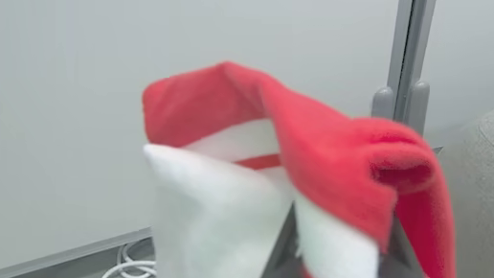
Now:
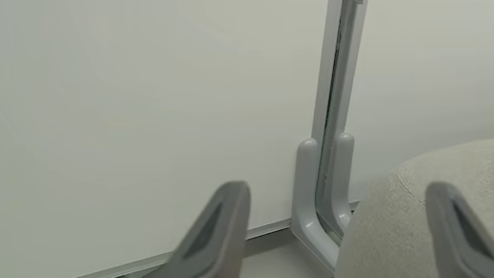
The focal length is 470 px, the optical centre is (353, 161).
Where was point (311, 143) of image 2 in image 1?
[387, 92]
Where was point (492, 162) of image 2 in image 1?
out of view
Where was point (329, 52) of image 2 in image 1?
out of view
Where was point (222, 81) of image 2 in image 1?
[302, 33]
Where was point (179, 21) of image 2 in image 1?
out of view
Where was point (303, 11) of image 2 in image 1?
out of view
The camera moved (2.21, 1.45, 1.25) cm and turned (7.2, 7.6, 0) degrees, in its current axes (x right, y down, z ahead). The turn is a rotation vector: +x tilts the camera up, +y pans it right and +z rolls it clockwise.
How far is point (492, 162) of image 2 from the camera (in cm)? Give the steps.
In image 1: out of view, so can't triangulate
Depth by eye ≈ 54.4 cm
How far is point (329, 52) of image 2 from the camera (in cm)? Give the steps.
In image 1: out of view, so can't triangulate
Depth by eye ≈ 74.0 cm
